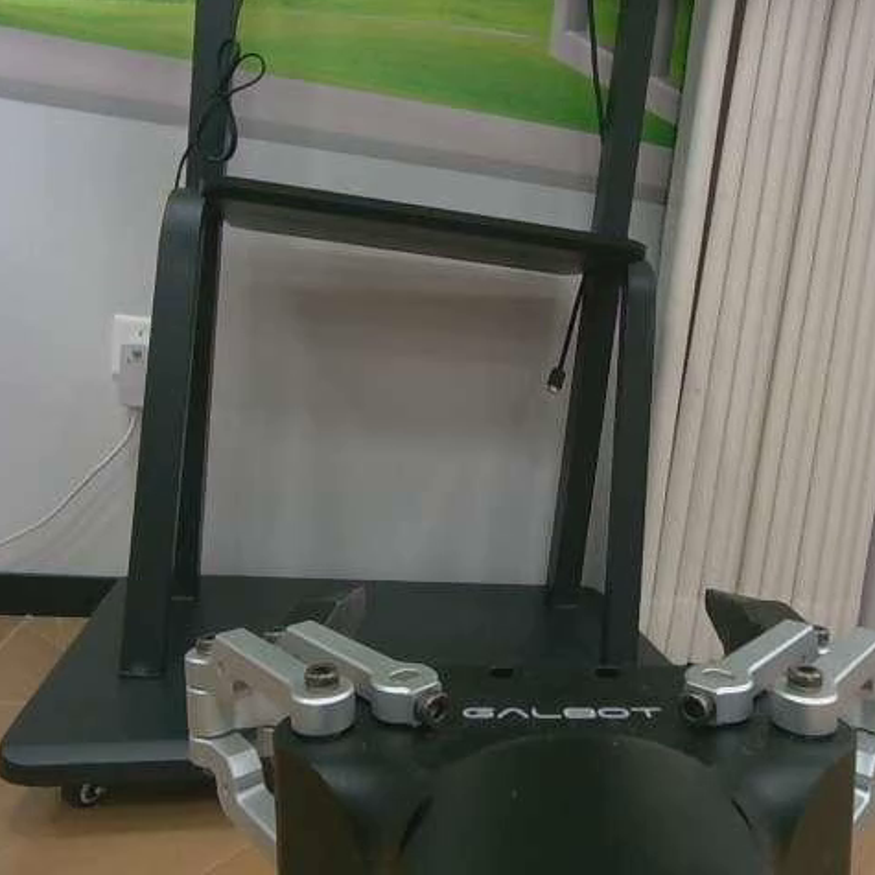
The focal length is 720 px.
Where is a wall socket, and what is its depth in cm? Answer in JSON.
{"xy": [131, 330], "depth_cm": 97.6}
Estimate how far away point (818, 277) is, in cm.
101.0
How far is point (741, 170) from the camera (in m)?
0.963
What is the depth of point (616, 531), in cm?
85.6
